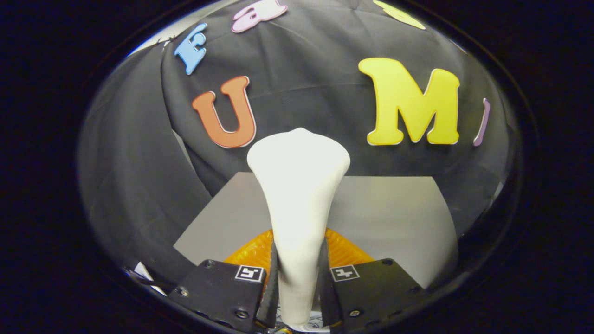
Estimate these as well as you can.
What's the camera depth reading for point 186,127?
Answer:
496 mm.
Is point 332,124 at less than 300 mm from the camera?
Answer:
No.
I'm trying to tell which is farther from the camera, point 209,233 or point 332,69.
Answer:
Point 332,69.
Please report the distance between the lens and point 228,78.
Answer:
371 mm.
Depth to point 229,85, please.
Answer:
386 mm.
